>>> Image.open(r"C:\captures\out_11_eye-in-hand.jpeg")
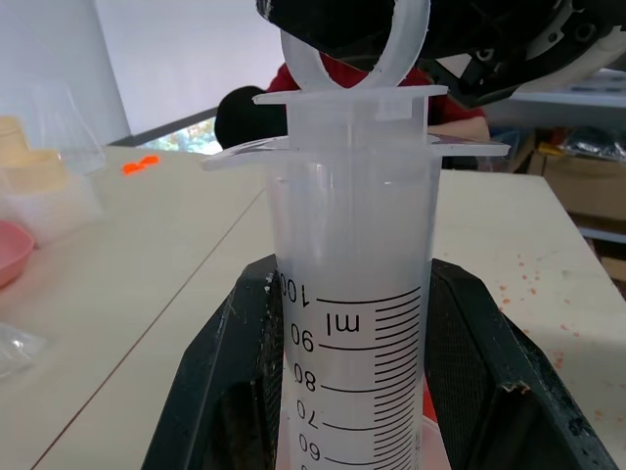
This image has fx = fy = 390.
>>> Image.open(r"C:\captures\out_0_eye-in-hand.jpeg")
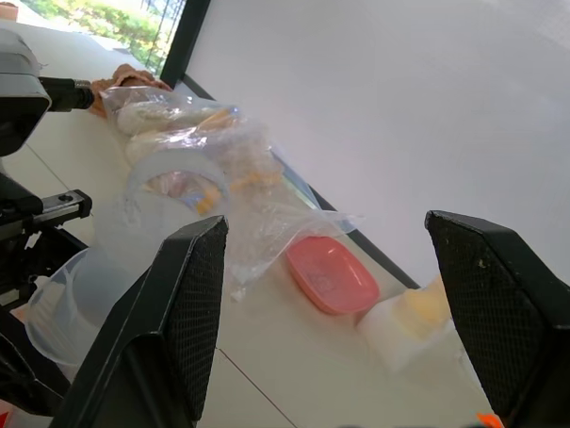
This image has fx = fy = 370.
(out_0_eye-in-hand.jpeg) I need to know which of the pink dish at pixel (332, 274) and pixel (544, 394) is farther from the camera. The pink dish at pixel (332, 274).
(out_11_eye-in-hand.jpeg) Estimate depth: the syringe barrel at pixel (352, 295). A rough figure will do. 8 centimeters.
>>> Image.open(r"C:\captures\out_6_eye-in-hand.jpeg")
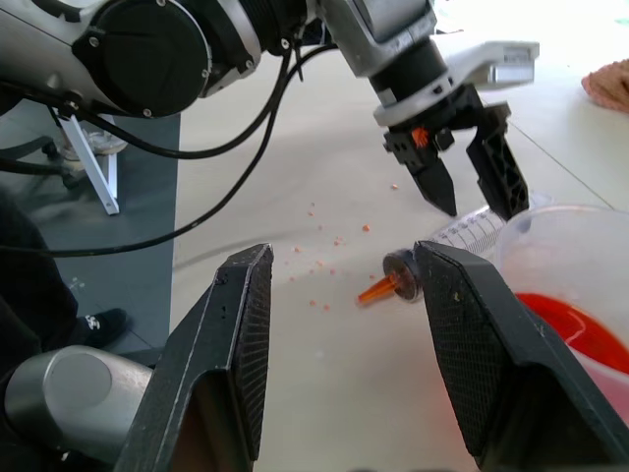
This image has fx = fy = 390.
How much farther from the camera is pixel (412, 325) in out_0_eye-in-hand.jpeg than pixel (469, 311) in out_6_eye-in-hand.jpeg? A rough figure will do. 41 centimeters.
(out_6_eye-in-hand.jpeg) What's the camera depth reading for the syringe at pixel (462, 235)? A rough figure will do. 29 centimeters.
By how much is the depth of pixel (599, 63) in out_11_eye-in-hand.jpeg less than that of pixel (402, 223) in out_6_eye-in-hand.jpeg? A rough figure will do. 21 centimeters.
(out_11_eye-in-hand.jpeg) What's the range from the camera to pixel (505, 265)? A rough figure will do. 39 centimeters.
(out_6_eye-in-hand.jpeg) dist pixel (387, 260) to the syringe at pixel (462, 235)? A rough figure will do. 7 centimeters.
